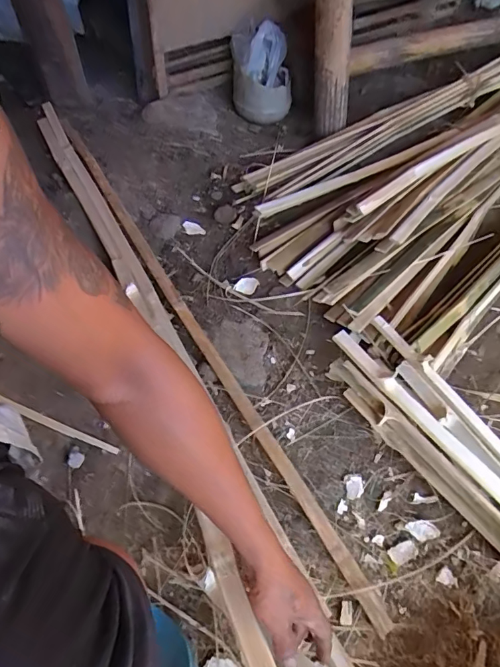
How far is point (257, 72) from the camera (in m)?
1.04
